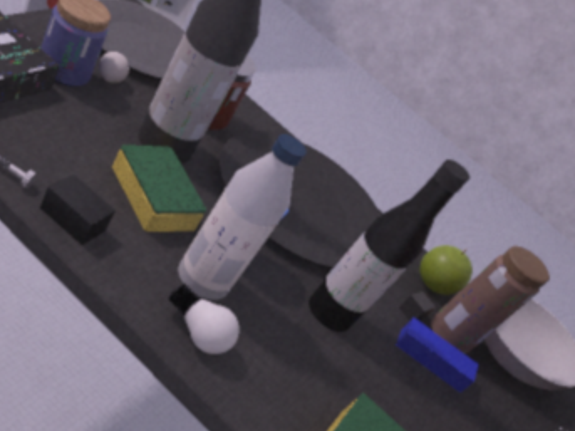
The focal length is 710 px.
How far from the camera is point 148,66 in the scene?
1044mm

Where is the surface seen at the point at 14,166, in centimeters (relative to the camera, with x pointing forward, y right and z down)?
(73.8, -29.1, -5.3)

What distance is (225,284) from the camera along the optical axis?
0.76 meters

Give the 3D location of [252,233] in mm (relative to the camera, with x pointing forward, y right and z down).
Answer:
(711, -37, 19)

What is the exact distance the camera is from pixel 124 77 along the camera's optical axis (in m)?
0.97

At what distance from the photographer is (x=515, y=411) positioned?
90.8 cm

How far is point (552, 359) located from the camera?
1.01m

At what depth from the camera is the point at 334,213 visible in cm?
101.5

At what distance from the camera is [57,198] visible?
71.5 centimetres

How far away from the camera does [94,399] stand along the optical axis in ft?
4.86
